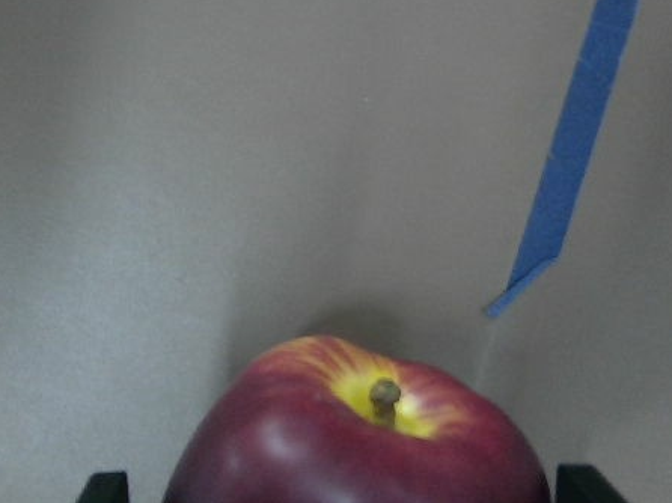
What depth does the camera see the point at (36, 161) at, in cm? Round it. roughly 17 centimetres
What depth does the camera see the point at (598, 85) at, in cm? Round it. roughly 17 centimetres
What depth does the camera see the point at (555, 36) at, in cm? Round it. roughly 17 centimetres
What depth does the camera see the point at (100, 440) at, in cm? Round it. roughly 18 centimetres
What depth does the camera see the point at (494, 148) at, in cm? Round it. roughly 17 centimetres
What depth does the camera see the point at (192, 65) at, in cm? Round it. roughly 17 centimetres
